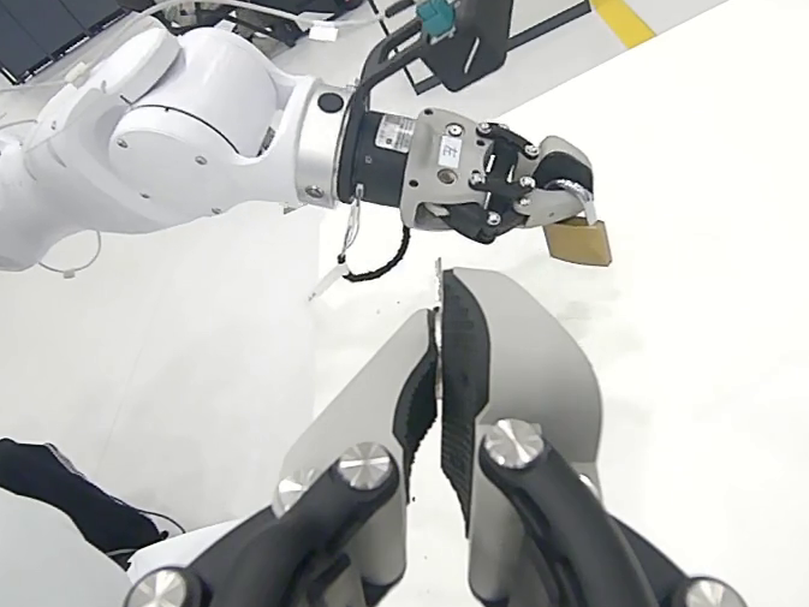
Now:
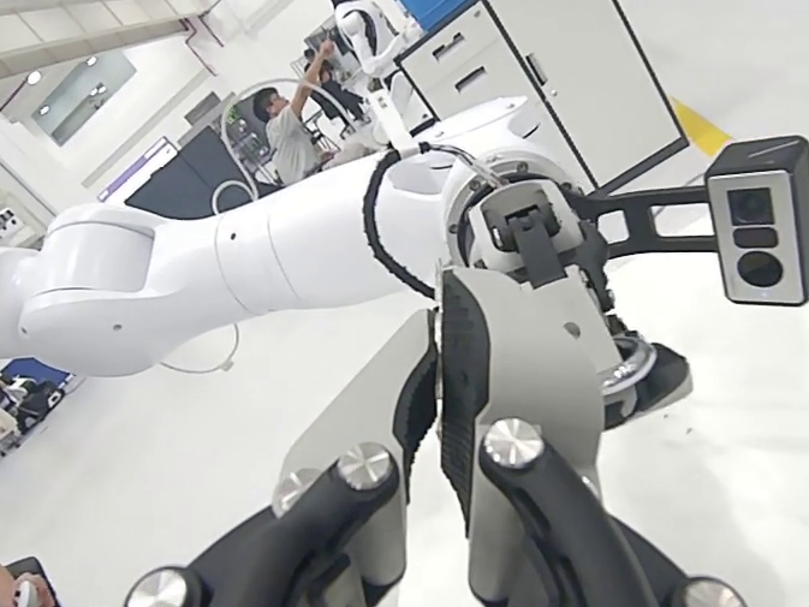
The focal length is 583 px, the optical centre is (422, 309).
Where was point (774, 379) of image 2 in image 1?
[653, 192]
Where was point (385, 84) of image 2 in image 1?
out of view
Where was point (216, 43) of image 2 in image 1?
out of view
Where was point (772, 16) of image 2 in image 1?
out of view
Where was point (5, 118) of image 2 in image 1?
out of view
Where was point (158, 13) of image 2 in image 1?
out of view
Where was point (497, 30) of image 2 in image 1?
out of view
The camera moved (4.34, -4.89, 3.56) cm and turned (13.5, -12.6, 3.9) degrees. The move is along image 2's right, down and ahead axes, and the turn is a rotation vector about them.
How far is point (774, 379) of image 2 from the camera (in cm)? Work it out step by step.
In image 1: (653, 192)
Lens distortion: small
With the camera's turn undone = (653, 192) rotated by (-13.5, 12.6, -3.9) degrees = (806, 304)
Disparity in y = 304 − 379 = -75 px
Pixels from centre = 304 − 309 = -5 px
Depth = (focal length × move down − pixels from centre × move ahead) ÷ disparity = (583 × (-4.89) − (-5) × 3.56) ÷ (-75) = (-2850.87 − (-17.8)) ÷ (-75) = -2833.07 ÷ (-75) = 37.8 cm
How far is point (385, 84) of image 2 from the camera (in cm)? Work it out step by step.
In image 1: out of view, so can't triangulate
Estimated depth ≈ 210.7 cm
